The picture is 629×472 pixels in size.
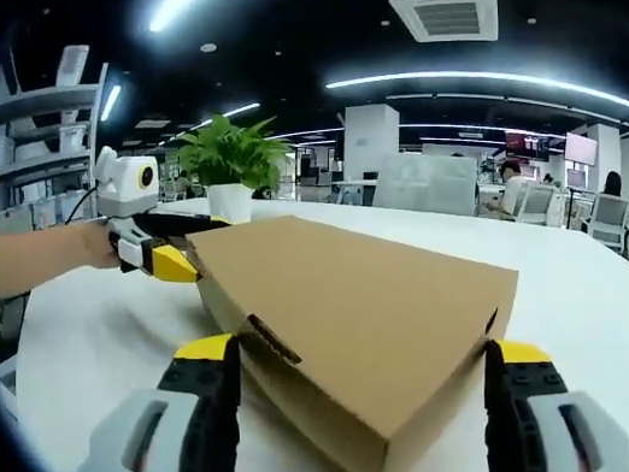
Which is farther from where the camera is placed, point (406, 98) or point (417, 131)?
point (417, 131)

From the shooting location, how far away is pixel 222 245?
0.224 m

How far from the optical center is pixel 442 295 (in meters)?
0.115

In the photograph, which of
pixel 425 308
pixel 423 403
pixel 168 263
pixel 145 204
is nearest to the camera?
pixel 423 403

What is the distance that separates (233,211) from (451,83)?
4368 mm

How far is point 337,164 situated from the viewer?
5.109 m

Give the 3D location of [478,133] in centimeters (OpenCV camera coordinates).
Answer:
(361.8, -234.1, 447.2)

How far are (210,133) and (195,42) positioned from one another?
278.0cm

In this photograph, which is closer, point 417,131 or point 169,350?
point 169,350

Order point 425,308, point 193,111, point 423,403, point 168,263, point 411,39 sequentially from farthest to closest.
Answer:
point 193,111
point 411,39
point 168,263
point 425,308
point 423,403

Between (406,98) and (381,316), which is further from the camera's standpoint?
(406,98)

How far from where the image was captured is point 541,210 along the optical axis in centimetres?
170.1

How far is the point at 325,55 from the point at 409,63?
3.801 feet

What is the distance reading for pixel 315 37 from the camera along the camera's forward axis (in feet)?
7.668

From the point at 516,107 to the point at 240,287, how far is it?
5867 mm

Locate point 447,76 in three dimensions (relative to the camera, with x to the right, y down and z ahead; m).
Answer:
(2.001, -2.542, 3.001)

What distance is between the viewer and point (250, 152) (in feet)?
2.255

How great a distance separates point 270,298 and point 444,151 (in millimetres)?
5830

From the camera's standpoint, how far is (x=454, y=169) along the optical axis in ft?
2.990

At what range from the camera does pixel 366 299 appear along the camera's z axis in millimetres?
122

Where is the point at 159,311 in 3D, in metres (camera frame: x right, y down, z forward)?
(-0.207, 0.098, 0.278)

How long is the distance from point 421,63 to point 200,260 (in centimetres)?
376.0

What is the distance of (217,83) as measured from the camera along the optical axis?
344.6 centimetres
